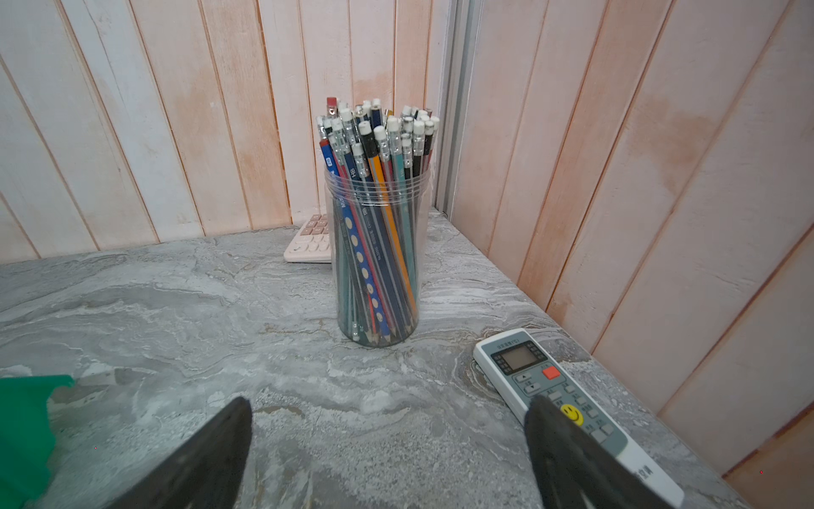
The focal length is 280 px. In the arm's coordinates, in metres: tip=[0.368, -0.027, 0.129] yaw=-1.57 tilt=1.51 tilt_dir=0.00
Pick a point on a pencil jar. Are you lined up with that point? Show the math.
Pencil jar: pixel (378, 264)
Where the gripper would land if lowered vertically: below the picture
Gap right in the picture ≈ -0.005 m
Gap up in the picture ≈ 0.135 m
Picture right, in the arm's axes = (cos(yaw), sin(yaw)) = (cos(-1.57), sin(-1.57)) = (0.001, -1.000)
Picture up, in the arm's axes = (-sin(yaw), cos(yaw)) = (1.000, 0.001)
Move = gap right × picture right + gap up × picture up = -0.005 × (0.001, -1.000) + 0.135 × (1.000, 0.001) = (0.135, 0.005) m
Goal = tip + move = (0.368, -0.027) + (0.135, 0.005) = (0.503, -0.022) m
Length of the move = √(0.135² + 0.005²) = 0.135 m
Lined up (within 0.02 m)? 0.135 ≥ 0.02, so no
